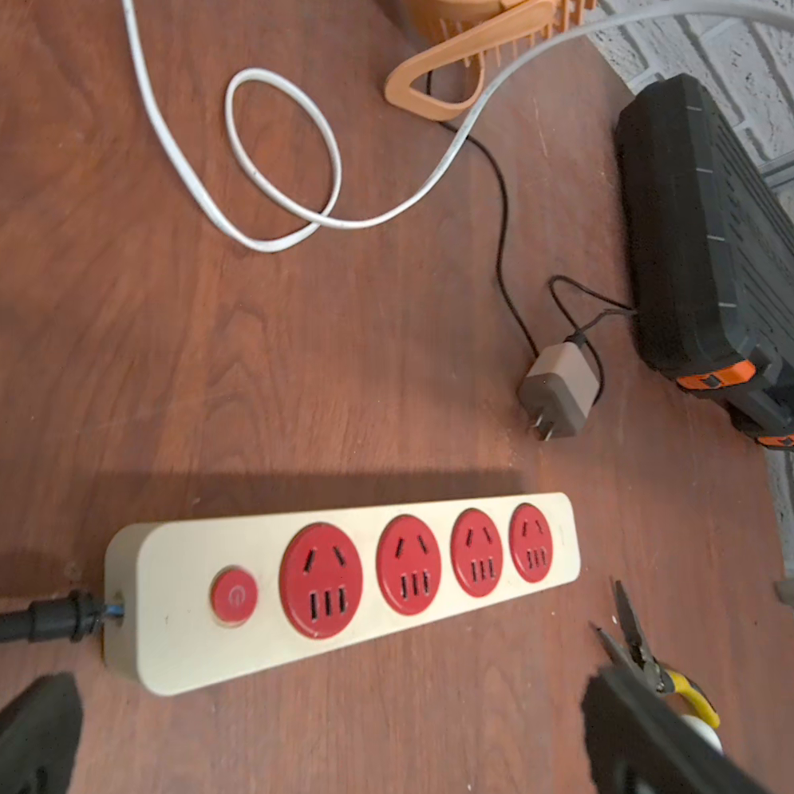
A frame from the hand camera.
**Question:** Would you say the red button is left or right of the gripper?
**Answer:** left

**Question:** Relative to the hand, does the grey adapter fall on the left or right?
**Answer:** right

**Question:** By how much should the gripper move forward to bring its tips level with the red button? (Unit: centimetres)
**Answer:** 6

